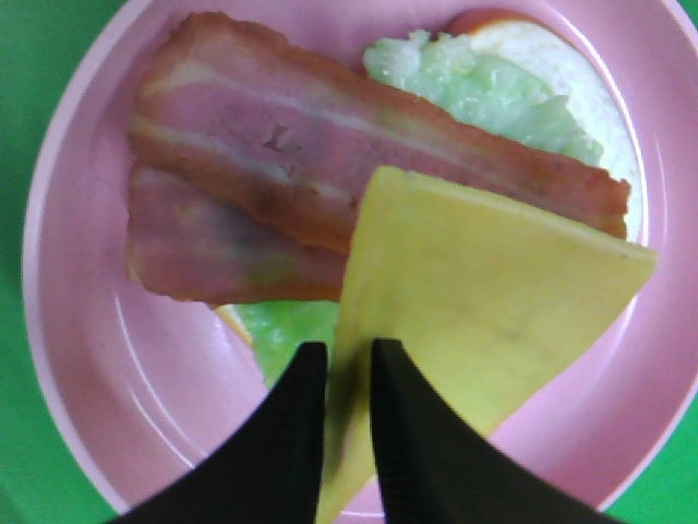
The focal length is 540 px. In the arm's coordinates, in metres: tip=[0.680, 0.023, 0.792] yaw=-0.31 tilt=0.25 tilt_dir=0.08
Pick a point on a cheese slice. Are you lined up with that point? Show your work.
Cheese slice: at (495, 288)
Where the gripper would land: (320, 324)
Gap right in the picture ≈ 0.040 m
Gap up in the picture ≈ 0.016 m
Picture right, in the arm's axes = (cos(yaw), sin(yaw)) = (cos(-0.31), sin(-0.31)) = (0.952, -0.305)
Picture up, in the arm's axes = (-sin(yaw), cos(yaw)) = (0.305, 0.952)
Move = gap right × picture right + gap up × picture up = 0.040 × (0.952, -0.305) + 0.016 × (0.305, 0.952) = (0.043, 0.003) m
Goal = tip + move = (0.680, 0.023) + (0.043, 0.003) = (0.723, 0.026) m
Distance to move = √(0.043² + 0.003²) = 0.043 m
Lined up (within 0.02 m)? 0.043 ≥ 0.02, so no
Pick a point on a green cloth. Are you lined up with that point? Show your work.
Green cloth: at (45, 488)
Where the gripper would land: (320, 324)
Gap right in the picture ≈ -0.082 m
Gap up in the picture ≈ -0.061 m
Picture right, in the arm's axes = (cos(yaw), sin(yaw)) = (cos(-0.31), sin(-0.31)) = (0.952, -0.305)
Picture up, in the arm's axes = (-sin(yaw), cos(yaw)) = (0.305, 0.952)
Move = gap right × picture right + gap up × picture up = -0.082 × (0.952, -0.305) + (-0.061) × (0.305, 0.952) = (-0.097, -0.033) m
Goal = tip + move = (0.680, 0.023) + (-0.097, -0.033) = (0.583, -0.010) m
Distance to move = √((-0.097)² + (-0.033)²) = 0.102 m
Lined up (within 0.02 m)? 0.102 ≥ 0.02, so no
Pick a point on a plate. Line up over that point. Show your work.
Plate: at (146, 379)
Where the gripper would land: (320, 324)
Gap right in the picture ≈ -0.048 m
Gap up in the picture ≈ -0.021 m
Picture right, in the arm's axes = (cos(yaw), sin(yaw)) = (cos(-0.31), sin(-0.31)) = (0.952, -0.305)
Picture up, in the arm's axes = (-sin(yaw), cos(yaw)) = (0.305, 0.952)
Move = gap right × picture right + gap up × picture up = -0.048 × (0.952, -0.305) + (-0.021) × (0.305, 0.952) = (-0.052, -0.005) m
Goal = tip + move = (0.680, 0.023) + (-0.052, -0.005) = (0.628, 0.018) m
Distance to move = √((-0.052)² + (-0.005)²) = 0.052 m
Lined up before moving (within 0.02 m)? 0.052 ≥ 0.02, so no
